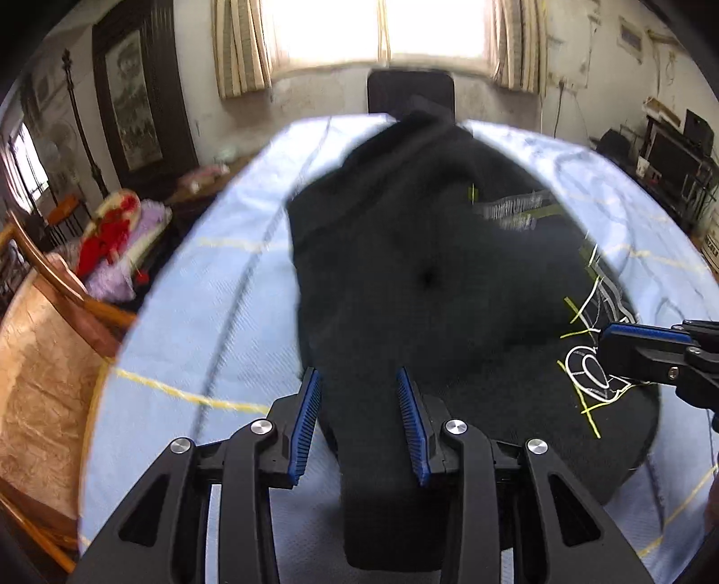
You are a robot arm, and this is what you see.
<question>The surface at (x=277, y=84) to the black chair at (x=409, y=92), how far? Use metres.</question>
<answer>Roughly 0.649 m.</answer>
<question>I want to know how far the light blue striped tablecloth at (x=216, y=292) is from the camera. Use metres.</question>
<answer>Approximately 0.216 m.</answer>
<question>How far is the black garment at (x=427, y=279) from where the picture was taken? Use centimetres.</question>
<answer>Looks like 13.0 cm.</answer>
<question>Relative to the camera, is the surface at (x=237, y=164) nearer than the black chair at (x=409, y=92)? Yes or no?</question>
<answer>no</answer>
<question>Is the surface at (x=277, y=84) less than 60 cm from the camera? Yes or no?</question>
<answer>no</answer>
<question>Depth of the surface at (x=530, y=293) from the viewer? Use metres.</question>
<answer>Around 0.101 m.</answer>
